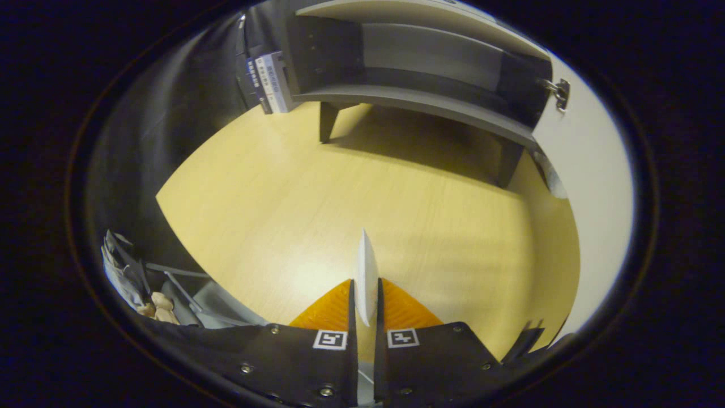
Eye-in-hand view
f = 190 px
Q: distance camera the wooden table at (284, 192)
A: Estimated at 26.5 cm.
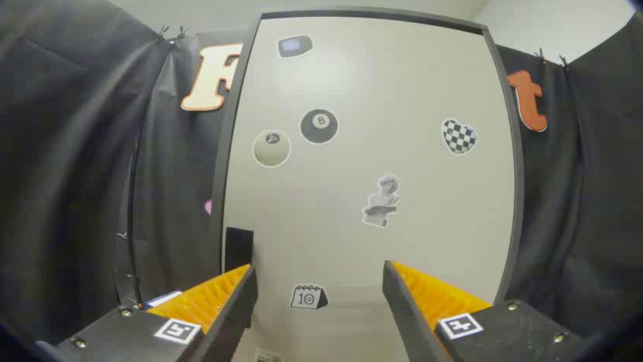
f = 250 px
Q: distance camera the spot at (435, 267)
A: Estimated at 24.0 cm.
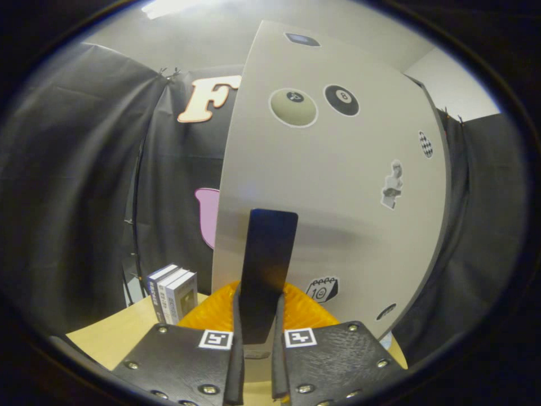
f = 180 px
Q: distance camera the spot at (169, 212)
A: Estimated at 70.4 cm.
